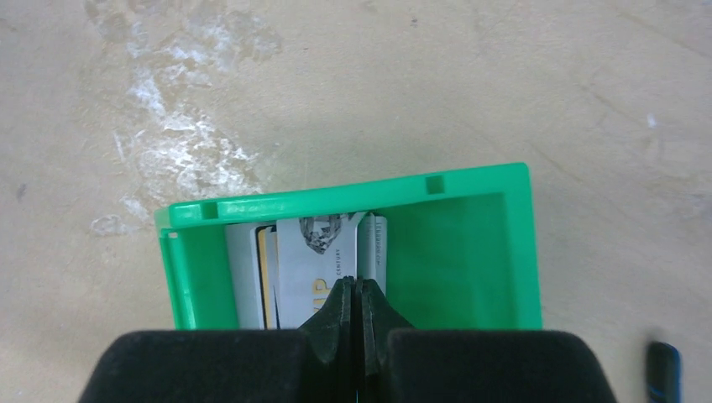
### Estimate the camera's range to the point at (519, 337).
0.035m

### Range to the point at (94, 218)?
0.232m

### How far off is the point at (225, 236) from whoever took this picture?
0.222m

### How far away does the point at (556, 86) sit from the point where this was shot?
0.207m

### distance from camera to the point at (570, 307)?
0.214m

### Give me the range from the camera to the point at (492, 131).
0.211m

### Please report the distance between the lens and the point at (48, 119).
0.230m

